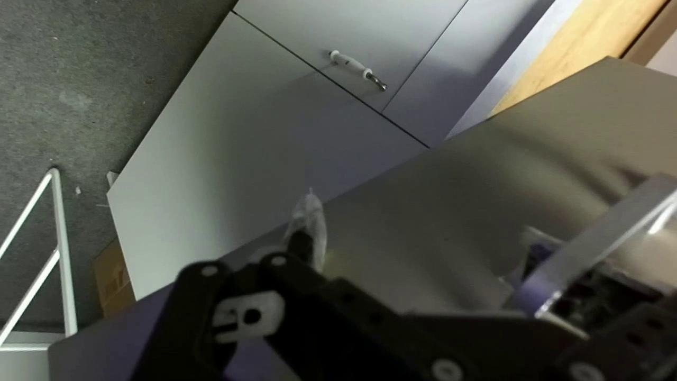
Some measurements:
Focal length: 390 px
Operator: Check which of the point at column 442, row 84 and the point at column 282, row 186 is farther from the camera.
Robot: The point at column 282, row 186.
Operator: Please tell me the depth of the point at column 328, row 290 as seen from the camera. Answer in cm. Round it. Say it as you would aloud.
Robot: Nine centimetres.
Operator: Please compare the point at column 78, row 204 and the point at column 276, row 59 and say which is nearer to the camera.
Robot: The point at column 276, row 59.
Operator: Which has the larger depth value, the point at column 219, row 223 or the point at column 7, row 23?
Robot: The point at column 7, row 23.
